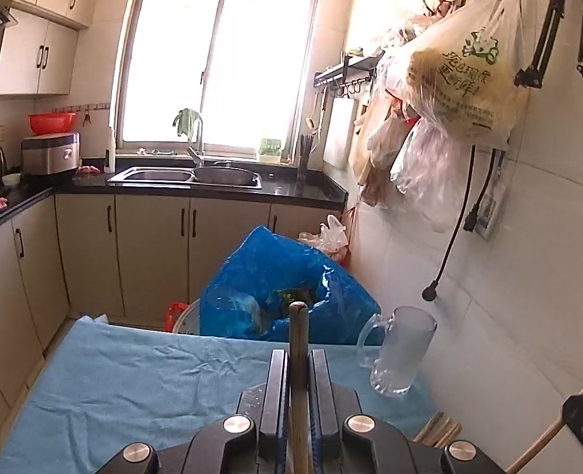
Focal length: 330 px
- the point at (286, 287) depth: 0.89 meters
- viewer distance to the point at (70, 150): 1.29 meters
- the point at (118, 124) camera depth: 1.80 meters
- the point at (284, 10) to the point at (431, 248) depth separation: 0.91 meters
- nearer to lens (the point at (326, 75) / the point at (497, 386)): The point at (497, 386)
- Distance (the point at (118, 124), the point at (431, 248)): 1.93 meters
